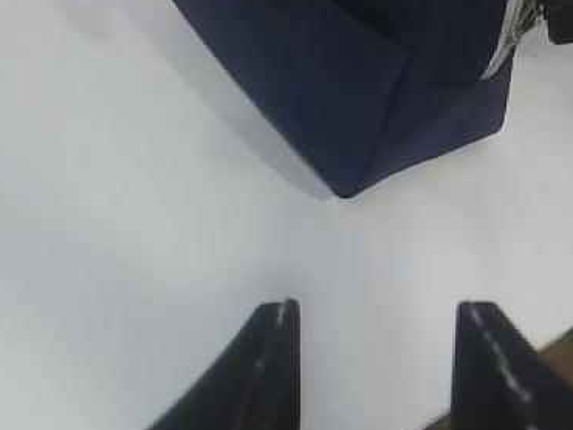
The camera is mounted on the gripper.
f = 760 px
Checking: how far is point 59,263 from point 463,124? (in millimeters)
About 245 millimeters
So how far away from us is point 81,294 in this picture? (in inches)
About 17.3 inches
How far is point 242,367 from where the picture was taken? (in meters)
About 0.097 meters
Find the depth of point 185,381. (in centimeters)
About 41.8 centimeters
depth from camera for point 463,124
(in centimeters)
About 44.6 centimeters
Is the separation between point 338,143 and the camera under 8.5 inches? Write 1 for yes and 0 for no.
0
